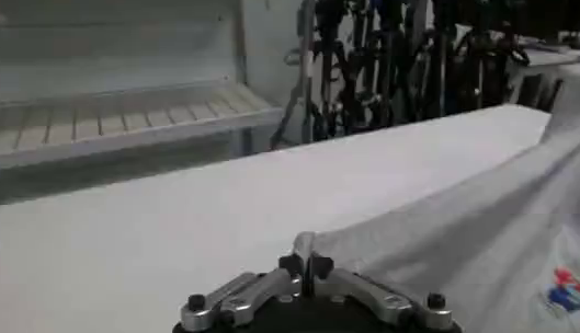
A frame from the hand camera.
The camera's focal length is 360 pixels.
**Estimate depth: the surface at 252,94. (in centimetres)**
112.9 centimetres.

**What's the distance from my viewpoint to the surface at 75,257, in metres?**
0.384 metres.

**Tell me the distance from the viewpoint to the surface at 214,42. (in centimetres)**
119.3 centimetres.

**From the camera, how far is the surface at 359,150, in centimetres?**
63.2 centimetres.

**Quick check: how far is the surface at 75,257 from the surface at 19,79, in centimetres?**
87.6 centimetres.

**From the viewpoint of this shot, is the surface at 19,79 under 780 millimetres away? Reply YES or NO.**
NO.

